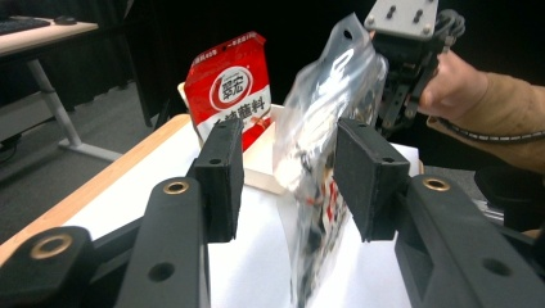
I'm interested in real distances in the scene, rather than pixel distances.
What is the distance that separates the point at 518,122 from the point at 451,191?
1.257 feet

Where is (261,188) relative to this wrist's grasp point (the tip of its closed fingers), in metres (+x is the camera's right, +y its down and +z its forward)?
(-0.023, 0.060, 0.356)

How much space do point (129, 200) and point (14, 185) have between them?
5.034ft

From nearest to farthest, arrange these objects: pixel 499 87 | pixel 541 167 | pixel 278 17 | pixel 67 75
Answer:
pixel 499 87
pixel 541 167
pixel 278 17
pixel 67 75

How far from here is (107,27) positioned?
4.179 ft

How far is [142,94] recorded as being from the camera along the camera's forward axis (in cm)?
147.7

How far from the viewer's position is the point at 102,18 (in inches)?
88.79

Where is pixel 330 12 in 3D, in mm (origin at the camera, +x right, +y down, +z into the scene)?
(222, -542, 1055)

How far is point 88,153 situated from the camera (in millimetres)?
1673

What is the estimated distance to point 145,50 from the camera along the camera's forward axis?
140.6 cm

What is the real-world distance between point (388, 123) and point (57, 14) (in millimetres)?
2587

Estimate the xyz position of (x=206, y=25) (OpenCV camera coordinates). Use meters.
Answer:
(-0.305, -0.598, 1.281)

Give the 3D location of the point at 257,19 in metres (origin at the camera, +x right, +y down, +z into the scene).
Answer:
(-0.063, -0.572, 1.180)

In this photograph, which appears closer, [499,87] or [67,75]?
[499,87]

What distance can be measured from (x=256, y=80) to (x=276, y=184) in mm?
178

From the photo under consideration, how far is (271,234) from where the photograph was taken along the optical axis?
15.81 inches

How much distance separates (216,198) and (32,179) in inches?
76.63

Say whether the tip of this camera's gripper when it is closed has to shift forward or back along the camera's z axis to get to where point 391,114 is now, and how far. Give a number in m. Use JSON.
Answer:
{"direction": "forward", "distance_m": 0.154}

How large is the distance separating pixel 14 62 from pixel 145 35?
541 mm

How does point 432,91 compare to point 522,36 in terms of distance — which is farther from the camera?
point 522,36

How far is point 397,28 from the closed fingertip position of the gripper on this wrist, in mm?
187

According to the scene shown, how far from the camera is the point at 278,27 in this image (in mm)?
1162

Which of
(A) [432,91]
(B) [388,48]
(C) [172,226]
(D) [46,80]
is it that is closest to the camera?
(C) [172,226]

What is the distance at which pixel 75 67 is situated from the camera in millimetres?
2142

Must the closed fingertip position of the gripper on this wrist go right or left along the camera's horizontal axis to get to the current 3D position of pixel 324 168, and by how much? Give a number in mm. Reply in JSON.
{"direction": "right", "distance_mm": 22}

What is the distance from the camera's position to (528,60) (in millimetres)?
862
